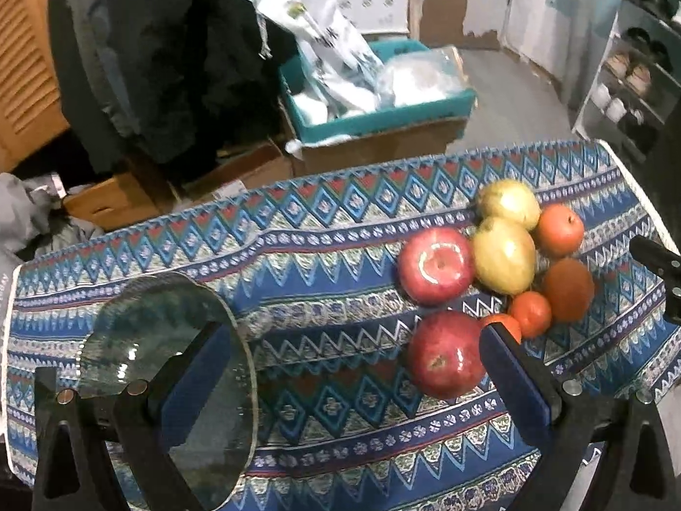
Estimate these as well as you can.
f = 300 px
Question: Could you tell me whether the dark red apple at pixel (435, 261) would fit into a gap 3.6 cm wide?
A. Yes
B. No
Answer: B. No

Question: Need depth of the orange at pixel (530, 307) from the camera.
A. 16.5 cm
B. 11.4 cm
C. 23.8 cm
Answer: C. 23.8 cm

